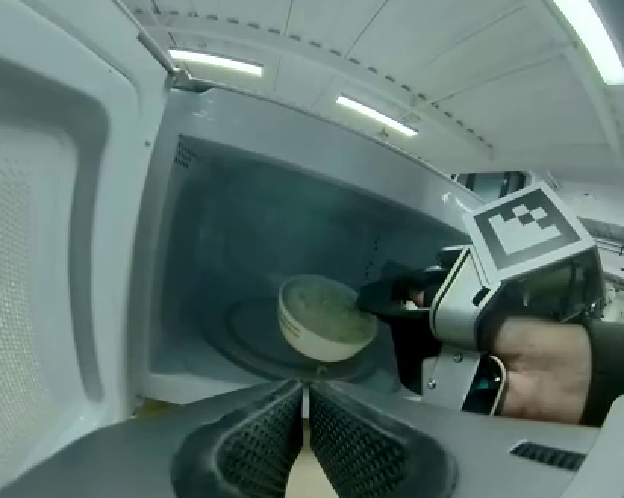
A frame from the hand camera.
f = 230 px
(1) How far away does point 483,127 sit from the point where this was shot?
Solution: It's about 255.4 cm away.
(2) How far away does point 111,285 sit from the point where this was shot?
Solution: It's about 9.6 cm away.
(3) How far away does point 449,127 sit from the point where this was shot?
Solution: It's about 273.2 cm away.
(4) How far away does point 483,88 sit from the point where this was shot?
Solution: It's about 188.7 cm away.
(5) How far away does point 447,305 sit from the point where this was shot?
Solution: It's about 11.7 cm away.
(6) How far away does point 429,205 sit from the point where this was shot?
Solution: It's about 16.7 cm away.
